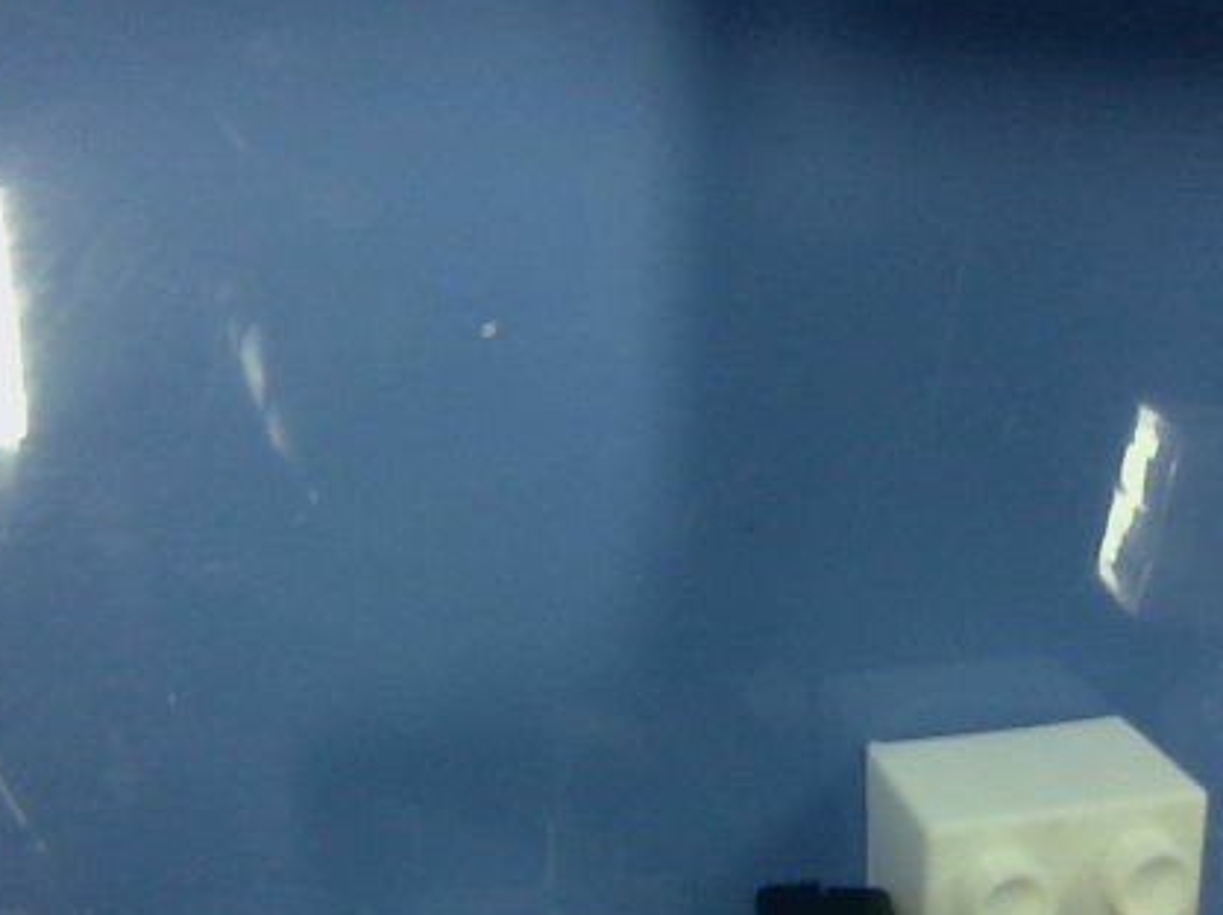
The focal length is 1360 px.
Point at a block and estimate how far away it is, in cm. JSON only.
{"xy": [1036, 854], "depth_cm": 14.0}
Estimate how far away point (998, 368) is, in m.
0.149
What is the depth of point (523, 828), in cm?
15.1
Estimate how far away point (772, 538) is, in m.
0.149
